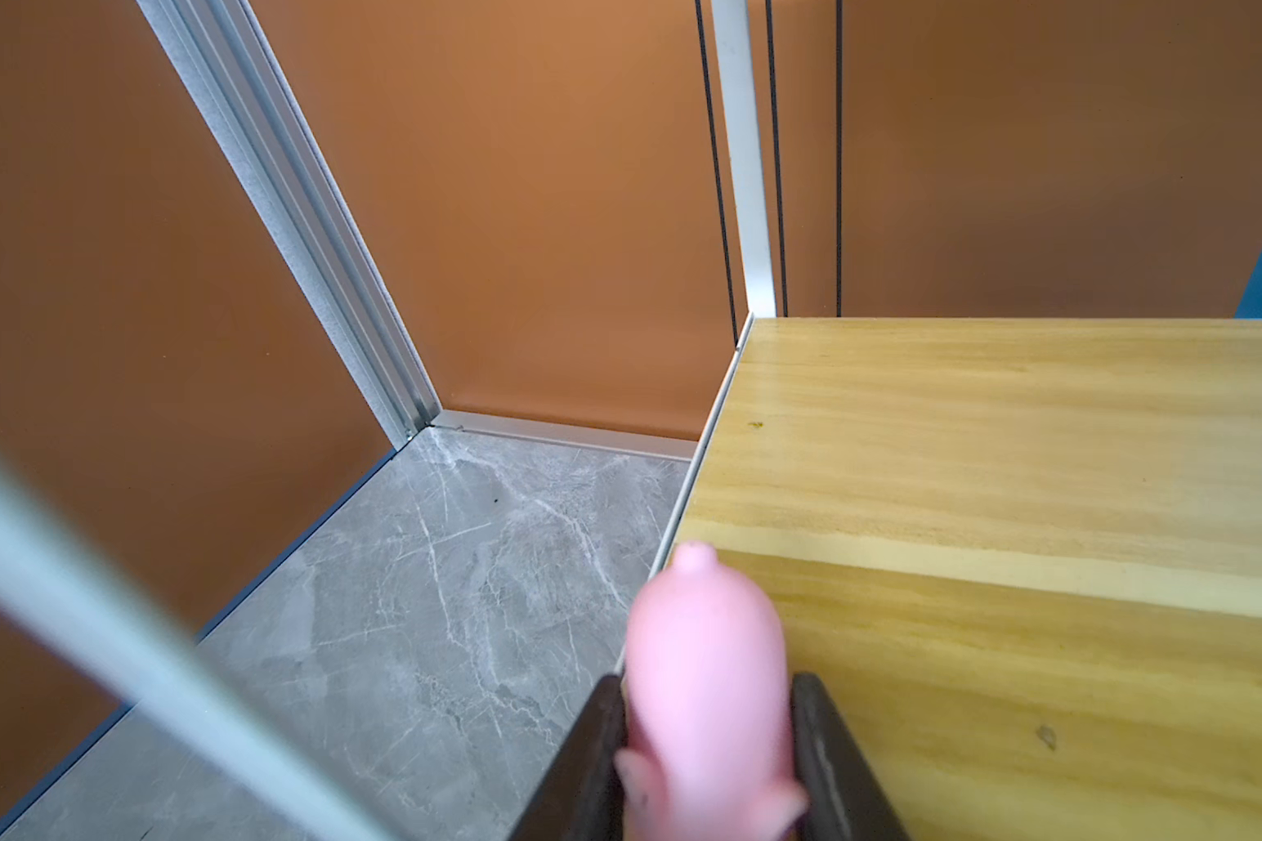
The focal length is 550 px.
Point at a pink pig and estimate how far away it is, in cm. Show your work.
Pixel: (718, 799)
Opposite edges: (629, 731), (788, 708)
Span in the image = sqrt((788 - 629)^2 + (731 - 708)^2) = 161 px
True span: about 2.4 cm
Distance = focal length * true span / span in the image = 550 * 2.4 / 161 = 8.2 cm
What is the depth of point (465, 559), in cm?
37.2
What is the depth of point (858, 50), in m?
0.28
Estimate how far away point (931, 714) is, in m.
0.11
